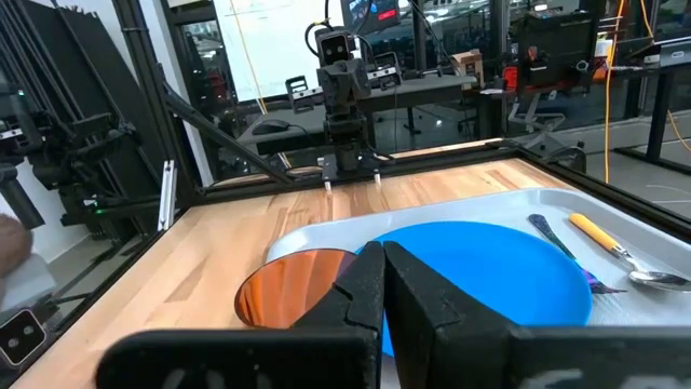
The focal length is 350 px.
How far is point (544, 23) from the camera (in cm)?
201.1
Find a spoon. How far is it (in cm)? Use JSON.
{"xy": [665, 281], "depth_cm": 32.4}
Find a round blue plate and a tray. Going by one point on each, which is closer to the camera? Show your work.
Round blue plate: at (504, 266), depth ≈ 39.6 cm
Tray: at (641, 307), depth ≈ 31.8 cm
Comparison: 31.8 < 39.6
Closer to the camera: tray
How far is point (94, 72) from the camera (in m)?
2.468
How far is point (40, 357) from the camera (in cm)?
37.4
